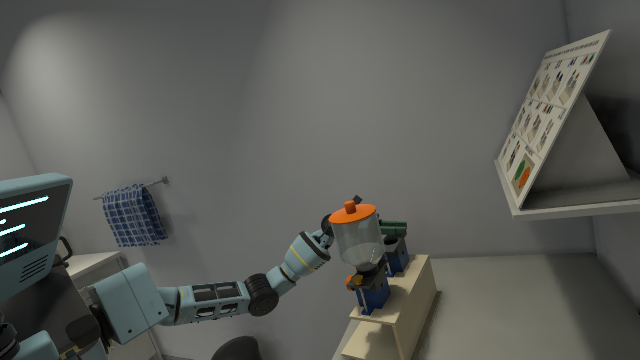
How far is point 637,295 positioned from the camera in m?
0.686

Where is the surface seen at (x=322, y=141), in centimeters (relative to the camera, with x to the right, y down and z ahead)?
(1.0, -14.9, 118.8)

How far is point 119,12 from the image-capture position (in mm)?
1438

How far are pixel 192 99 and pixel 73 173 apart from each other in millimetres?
1220

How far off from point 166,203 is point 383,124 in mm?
1269

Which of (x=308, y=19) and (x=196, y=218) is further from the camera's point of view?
(x=196, y=218)

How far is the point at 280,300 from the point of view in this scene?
1527 mm

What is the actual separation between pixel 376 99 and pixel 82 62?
1.621 metres

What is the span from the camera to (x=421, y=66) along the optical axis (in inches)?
38.24

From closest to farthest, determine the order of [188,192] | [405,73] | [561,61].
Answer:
[561,61] → [405,73] → [188,192]

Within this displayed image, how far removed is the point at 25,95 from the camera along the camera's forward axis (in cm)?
197.0

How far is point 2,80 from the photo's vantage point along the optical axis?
203.6cm

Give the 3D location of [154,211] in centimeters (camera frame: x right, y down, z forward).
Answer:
(-89.8, 17.1, 166.6)

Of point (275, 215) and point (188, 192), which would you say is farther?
point (188, 192)

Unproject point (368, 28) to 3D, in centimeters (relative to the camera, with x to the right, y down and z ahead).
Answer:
(15.9, -49.6, 100.5)

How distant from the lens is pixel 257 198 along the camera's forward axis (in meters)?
1.404

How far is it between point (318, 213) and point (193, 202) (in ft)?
2.351

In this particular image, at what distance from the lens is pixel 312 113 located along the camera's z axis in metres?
1.173

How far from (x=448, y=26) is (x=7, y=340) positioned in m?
1.114

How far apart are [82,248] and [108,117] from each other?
114.1 centimetres

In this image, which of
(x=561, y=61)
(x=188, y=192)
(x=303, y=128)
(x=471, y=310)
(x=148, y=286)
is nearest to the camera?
(x=561, y=61)

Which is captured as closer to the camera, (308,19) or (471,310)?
(471,310)

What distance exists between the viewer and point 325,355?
4.933 feet
